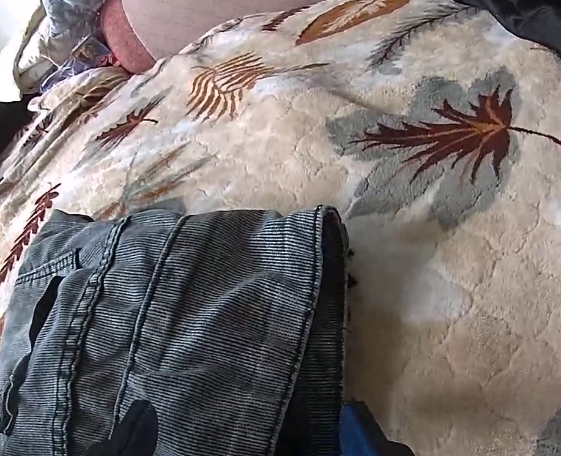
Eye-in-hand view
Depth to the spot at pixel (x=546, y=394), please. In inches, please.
From the lens, the spot at pixel (x=546, y=394) is about 4.1 in away.
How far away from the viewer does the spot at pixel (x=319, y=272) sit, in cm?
In this image, the depth of the spot at pixel (x=319, y=272) is roughly 14.6 cm.
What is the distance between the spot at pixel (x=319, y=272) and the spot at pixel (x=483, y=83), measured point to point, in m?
As the crow flies, the spot at pixel (x=319, y=272) to the spot at pixel (x=483, y=83) is 0.201 m.
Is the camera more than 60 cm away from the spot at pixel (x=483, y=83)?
nope
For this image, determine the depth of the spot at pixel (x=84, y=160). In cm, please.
From the viewpoint of this photo, the spot at pixel (x=84, y=160) is 43.9 cm away.
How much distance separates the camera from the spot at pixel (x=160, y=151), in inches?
The camera is separated from the spot at pixel (x=160, y=151) by 13.7 in.
